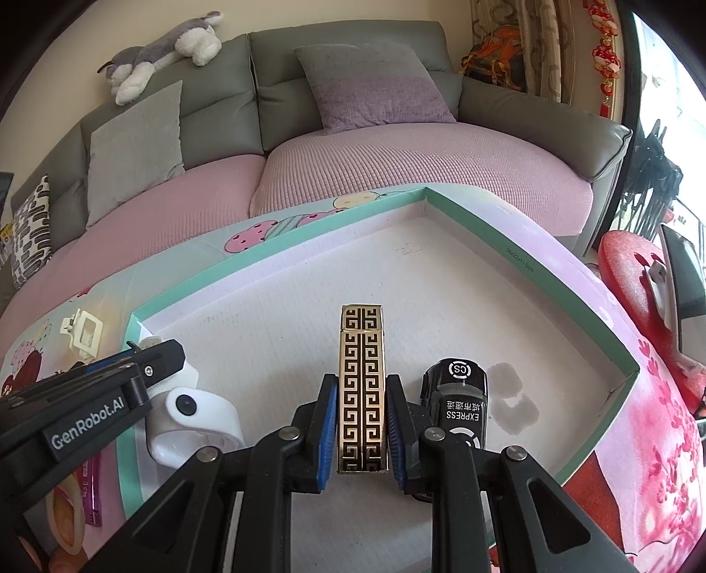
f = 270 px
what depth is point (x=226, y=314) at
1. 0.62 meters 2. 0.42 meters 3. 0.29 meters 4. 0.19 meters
4

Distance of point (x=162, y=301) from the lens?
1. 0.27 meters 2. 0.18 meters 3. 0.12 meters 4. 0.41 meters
2

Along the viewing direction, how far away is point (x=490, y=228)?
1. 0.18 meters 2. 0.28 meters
1

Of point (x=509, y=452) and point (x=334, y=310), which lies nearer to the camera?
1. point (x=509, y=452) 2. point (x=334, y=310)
1

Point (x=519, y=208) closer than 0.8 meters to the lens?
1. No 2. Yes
2

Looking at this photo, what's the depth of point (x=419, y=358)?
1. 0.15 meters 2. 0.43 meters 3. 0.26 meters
1

